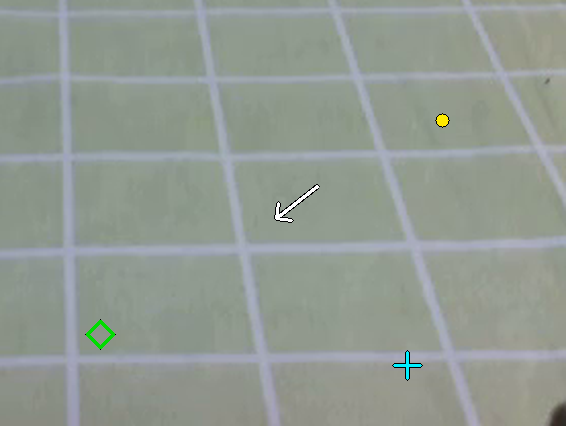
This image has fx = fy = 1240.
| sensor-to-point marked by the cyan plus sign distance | 32.4cm |
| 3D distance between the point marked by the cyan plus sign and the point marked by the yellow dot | 10.5cm |
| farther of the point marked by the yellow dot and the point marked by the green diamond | the point marked by the yellow dot |
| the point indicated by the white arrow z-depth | 35.7cm |
